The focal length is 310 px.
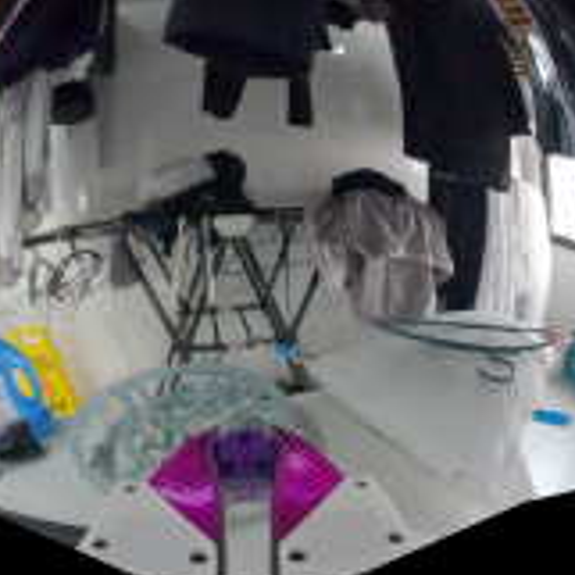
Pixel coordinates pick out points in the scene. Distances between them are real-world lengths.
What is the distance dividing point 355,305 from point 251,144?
924 mm

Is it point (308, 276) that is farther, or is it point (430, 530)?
point (308, 276)

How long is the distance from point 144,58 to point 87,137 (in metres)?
0.489

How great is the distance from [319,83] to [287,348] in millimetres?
1457

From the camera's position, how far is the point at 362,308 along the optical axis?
3.494 ft

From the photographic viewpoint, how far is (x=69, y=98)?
2.653ft

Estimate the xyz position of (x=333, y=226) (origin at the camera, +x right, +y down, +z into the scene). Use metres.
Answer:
(0.153, -0.198, 0.998)

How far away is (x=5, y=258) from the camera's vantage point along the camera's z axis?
0.626 m

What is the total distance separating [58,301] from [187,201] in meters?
0.557

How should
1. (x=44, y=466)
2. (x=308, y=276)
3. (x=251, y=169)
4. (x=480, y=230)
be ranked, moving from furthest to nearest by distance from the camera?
(x=308, y=276) → (x=251, y=169) → (x=480, y=230) → (x=44, y=466)

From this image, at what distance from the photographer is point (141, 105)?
1.163 m

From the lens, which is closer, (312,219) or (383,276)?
(312,219)

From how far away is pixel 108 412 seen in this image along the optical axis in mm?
433

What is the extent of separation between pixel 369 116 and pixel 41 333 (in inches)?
80.97

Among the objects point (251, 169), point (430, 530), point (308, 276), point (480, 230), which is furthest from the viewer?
point (308, 276)

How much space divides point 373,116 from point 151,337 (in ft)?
5.805

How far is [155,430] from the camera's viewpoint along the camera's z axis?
385 millimetres

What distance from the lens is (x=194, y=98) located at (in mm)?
1247

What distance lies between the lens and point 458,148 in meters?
0.930

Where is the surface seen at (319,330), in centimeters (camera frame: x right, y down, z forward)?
(20.0, 25.7, 189.2)

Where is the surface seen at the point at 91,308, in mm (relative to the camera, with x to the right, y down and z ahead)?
(-1000, 97, 1375)

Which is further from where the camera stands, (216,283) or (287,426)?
(216,283)

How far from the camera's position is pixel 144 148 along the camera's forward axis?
1236 mm
